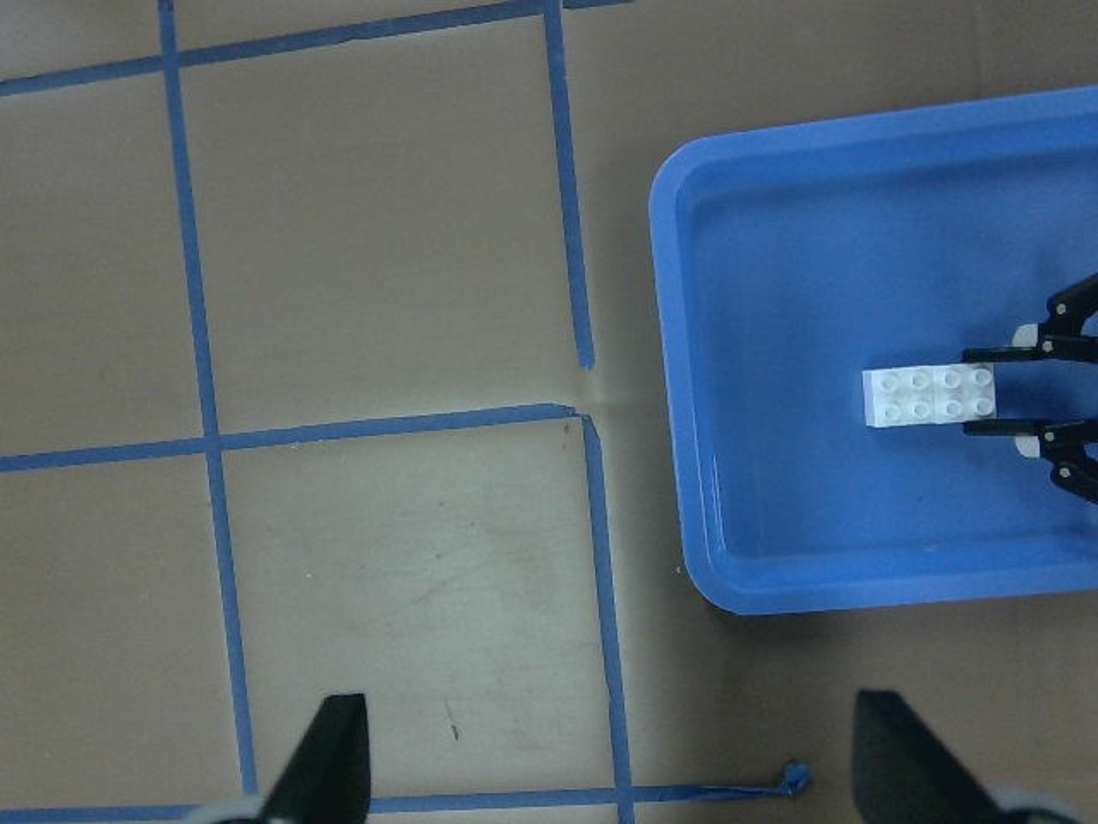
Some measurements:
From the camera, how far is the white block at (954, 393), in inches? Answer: 17.1 inches
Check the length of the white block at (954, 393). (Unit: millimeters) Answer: 68 millimeters
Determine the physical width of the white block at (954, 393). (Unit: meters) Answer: 0.032 meters
